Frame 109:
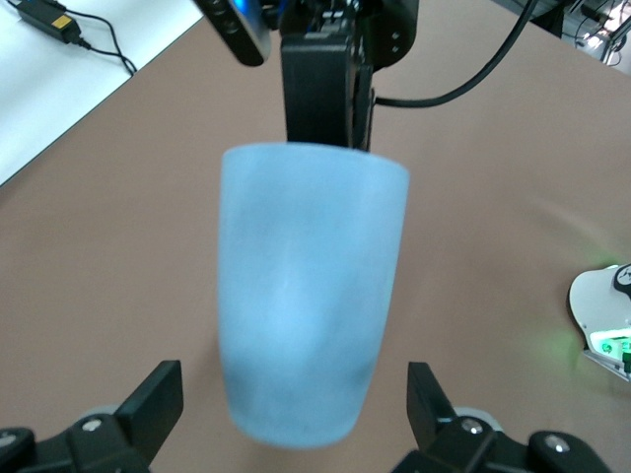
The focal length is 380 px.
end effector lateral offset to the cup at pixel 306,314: Right 0.005 m
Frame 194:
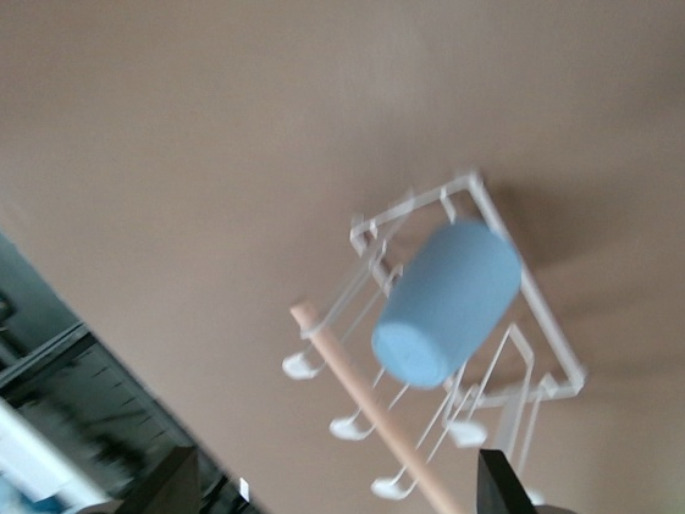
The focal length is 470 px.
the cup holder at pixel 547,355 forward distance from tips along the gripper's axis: 0.274 m
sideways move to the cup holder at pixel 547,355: Right 0.177 m
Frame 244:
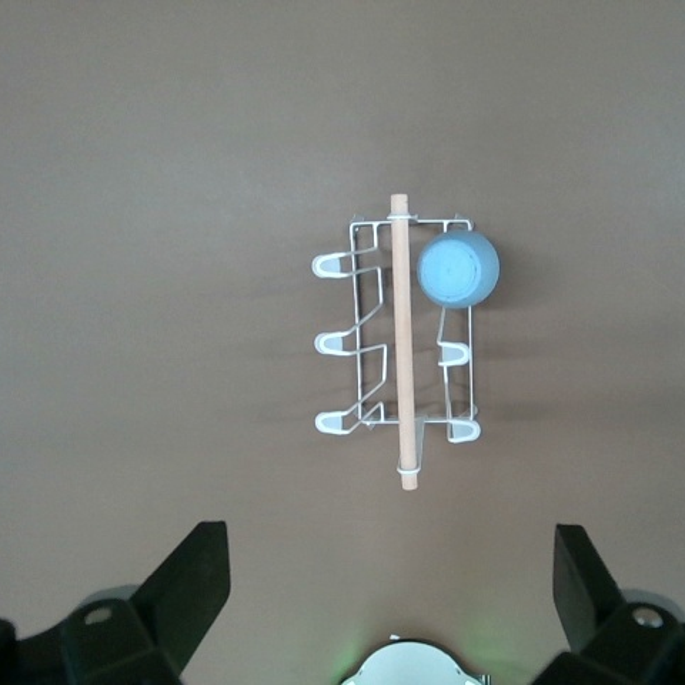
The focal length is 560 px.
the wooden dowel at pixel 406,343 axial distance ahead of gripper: 0.300 m
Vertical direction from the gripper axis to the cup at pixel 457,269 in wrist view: Up
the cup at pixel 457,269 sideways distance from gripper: Right 0.036 m
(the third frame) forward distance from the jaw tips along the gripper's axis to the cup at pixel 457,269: 0.305 m
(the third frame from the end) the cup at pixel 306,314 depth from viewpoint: 0.163 m
